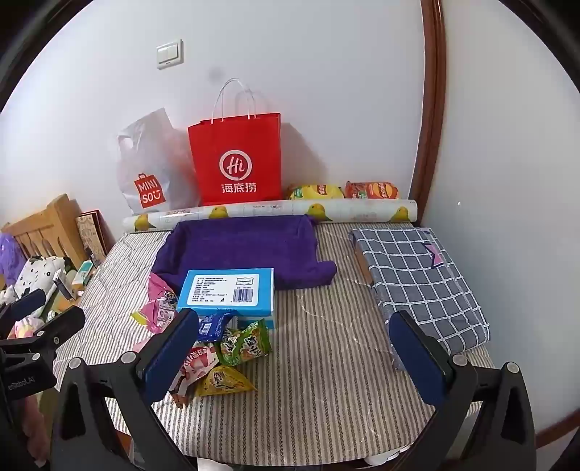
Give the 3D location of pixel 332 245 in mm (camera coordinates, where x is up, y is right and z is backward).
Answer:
(3, 88, -524)

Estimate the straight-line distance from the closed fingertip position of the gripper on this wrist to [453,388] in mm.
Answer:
97

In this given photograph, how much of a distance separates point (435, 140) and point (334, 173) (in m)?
0.366

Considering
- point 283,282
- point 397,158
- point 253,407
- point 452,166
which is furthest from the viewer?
point 397,158

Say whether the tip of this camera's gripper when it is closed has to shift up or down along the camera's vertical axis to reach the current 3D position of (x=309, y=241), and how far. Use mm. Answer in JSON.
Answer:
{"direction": "up", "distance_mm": 48}

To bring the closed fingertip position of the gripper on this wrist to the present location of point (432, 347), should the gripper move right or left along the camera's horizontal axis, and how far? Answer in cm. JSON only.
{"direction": "right", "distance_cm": 5.0}

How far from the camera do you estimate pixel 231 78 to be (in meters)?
0.470

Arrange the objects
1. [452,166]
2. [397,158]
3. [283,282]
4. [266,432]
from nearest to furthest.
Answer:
[266,432], [283,282], [452,166], [397,158]

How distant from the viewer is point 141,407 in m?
0.039

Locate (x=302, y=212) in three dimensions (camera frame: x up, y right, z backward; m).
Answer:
(0.084, 0.020, -0.552)

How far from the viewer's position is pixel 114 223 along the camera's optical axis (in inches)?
27.89

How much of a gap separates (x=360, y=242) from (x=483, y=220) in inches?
14.02

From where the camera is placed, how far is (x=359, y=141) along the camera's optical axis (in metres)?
0.613

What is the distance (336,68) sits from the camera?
1.540ft

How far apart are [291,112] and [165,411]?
0.730 metres

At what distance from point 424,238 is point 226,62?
2.314ft

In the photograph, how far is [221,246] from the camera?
50.7 centimetres

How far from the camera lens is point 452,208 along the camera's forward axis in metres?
0.547

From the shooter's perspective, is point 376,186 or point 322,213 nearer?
point 322,213

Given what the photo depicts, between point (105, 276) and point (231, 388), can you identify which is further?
point (105, 276)

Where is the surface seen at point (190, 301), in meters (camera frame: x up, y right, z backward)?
(-0.087, -0.163, -0.315)

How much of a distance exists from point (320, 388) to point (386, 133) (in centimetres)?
69.2

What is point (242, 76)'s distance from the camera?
471mm

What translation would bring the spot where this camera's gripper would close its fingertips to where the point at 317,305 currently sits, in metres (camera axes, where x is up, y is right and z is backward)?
(-0.068, 0.039, -0.259)

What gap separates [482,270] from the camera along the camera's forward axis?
43.4 cm

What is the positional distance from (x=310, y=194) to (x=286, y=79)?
0.345 metres

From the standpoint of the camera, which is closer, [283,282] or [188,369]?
[188,369]
